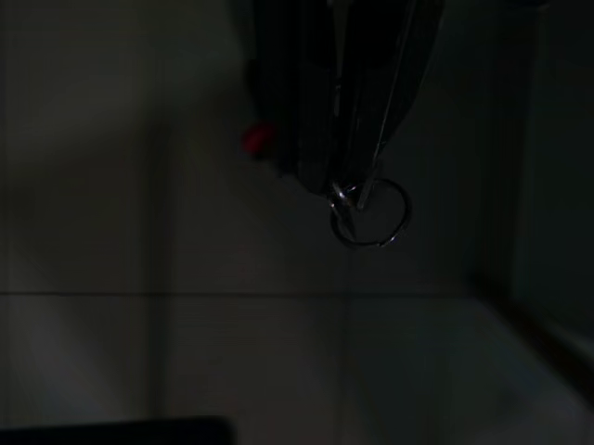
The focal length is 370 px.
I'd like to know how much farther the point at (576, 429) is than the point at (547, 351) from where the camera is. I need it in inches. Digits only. 13.4
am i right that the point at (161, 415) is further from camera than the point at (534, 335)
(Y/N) Y.
